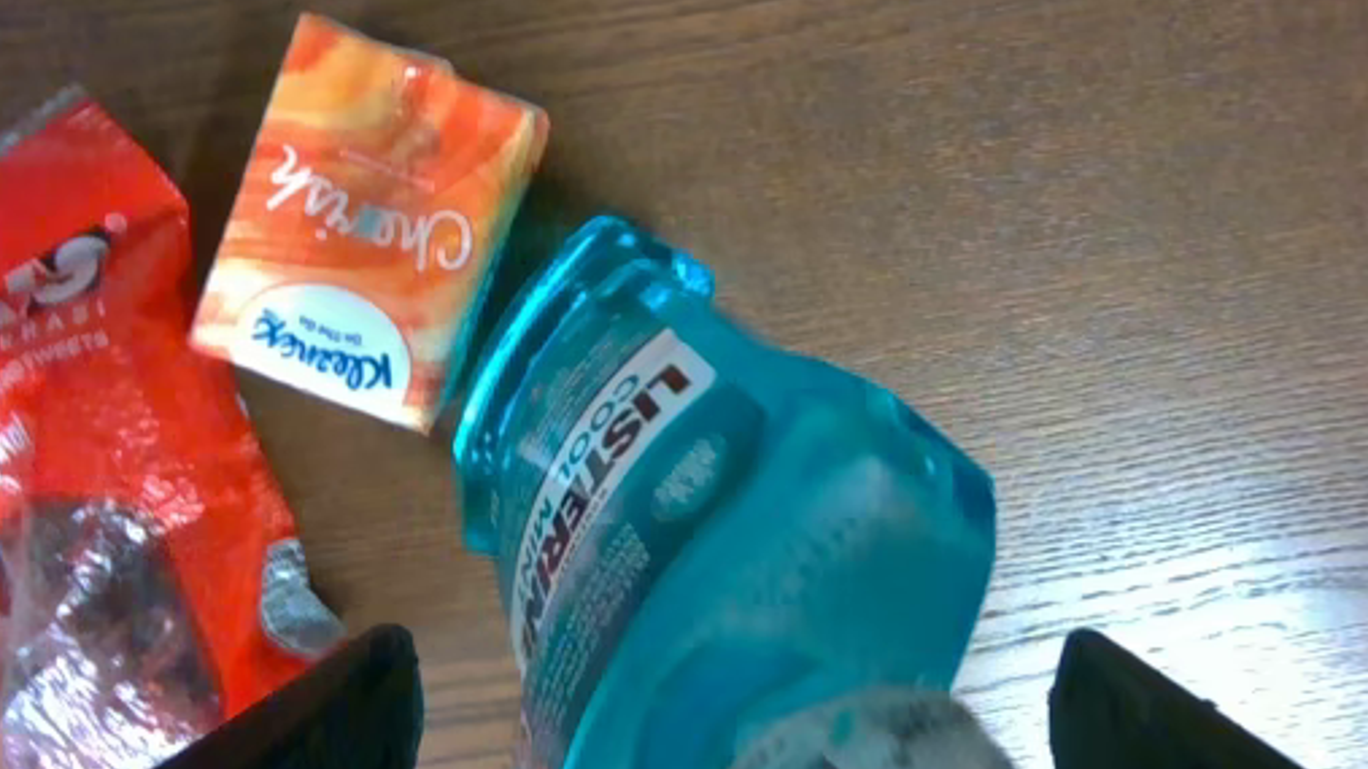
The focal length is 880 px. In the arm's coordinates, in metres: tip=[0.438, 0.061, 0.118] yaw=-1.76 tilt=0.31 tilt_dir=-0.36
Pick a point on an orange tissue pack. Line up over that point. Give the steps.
Orange tissue pack: pixel (371, 222)
Spot straight below the gripper: (727, 674)
Offset right in the image ≈ -0.072 m
Offset up in the image ≈ 0.051 m
Image right, in the arm's axes = (cos(yaw), sin(yaw)) = (cos(-1.76), sin(-1.76)) = (-0.188, -0.982)
Image up, in the arm's axes = (-sin(yaw), cos(yaw)) = (0.982, -0.188)
Move = offset right × image right + offset up × image up = -0.072 × (-0.188, -0.982) + 0.051 × (0.982, -0.188) = (0.064, 0.061) m
New position = tip + move = (0.438, 0.061) + (0.064, 0.061) = (0.502, 0.122) m
Length of the move = √(0.064² + 0.061²) = 0.088 m
Already lined up (within 0.02 m)? 0.088 ≥ 0.02, so no
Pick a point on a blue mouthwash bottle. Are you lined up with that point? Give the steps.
Blue mouthwash bottle: pixel (713, 543)
Spot straight below the gripper: (727, 674)
Offset right in the image ≈ -0.001 m
Offset up in the image ≈ 0.011 m
Image right, in the arm's axes = (cos(yaw), sin(yaw)) = (cos(-1.76), sin(-1.76)) = (-0.188, -0.982)
Image up, in the arm's axes = (-sin(yaw), cos(yaw)) = (0.982, -0.188)
Move = offset right × image right + offset up × image up = -0.001 × (-0.188, -0.982) + 0.011 × (0.982, -0.188) = (0.011, -0.001) m
New position = tip + move = (0.438, 0.061) + (0.011, -0.001) = (0.449, 0.060) m
Length of the move = √(0.011² + (-0.001)²) = 0.011 m
Lined up (within 0.02 m)? 0.011 < 0.02, so yes
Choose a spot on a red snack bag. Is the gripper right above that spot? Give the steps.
Red snack bag: pixel (36, 435)
Spot straight below the gripper: (727, 674)
Offset right in the image ≈ -0.139 m
Offset up in the image ≈ 0.007 m
Image right, in the arm's axes = (cos(yaw), sin(yaw)) = (cos(-1.76), sin(-1.76)) = (-0.188, -0.982)
Image up, in the arm's axes = (-sin(yaw), cos(yaw)) = (0.982, -0.188)
Move = offset right × image right + offset up × image up = -0.139 × (-0.188, -0.982) + 0.007 × (0.982, -0.188) = (0.033, 0.135) m
New position = tip + move = (0.438, 0.061) + (0.033, 0.135) = (0.471, 0.196) m
Length of the move = √(0.033² + 0.135²) = 0.139 m
Lined up (within 0.02 m)? 0.139 ≥ 0.02, so no
